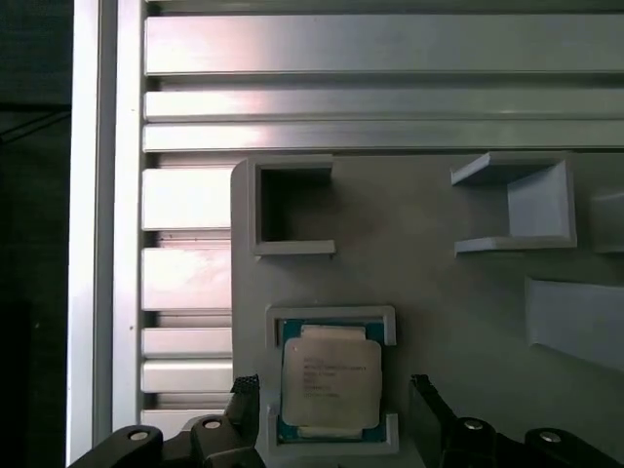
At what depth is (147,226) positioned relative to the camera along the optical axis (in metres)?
0.193

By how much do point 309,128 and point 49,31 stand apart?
1258 mm

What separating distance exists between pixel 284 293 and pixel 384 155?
8.6 centimetres

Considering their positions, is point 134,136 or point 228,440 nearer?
point 228,440

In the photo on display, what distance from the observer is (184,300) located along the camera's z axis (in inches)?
7.54

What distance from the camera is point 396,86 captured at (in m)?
0.198

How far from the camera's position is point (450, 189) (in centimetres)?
18.8

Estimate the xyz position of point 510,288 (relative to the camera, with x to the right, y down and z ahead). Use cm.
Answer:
(9.7, 2.4, 18.6)

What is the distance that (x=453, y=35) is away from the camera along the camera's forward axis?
19.9 cm

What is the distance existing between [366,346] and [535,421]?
0.307 ft

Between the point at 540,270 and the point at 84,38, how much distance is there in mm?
258

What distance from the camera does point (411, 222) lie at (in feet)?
0.614

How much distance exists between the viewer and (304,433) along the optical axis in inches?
6.68

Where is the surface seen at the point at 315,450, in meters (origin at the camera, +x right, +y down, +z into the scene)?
(0.002, 0.094, 0.170)

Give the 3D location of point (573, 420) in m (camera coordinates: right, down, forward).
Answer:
(0.126, 0.087, 0.183)

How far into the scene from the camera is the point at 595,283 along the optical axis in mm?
187

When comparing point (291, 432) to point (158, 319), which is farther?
point (158, 319)

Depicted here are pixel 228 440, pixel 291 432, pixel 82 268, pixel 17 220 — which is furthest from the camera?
pixel 17 220

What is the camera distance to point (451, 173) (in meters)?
0.188

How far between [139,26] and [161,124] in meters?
0.053

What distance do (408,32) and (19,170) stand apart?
1.205 metres

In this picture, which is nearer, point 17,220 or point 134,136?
point 134,136

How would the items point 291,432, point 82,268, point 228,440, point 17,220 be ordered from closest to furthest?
point 228,440
point 291,432
point 82,268
point 17,220
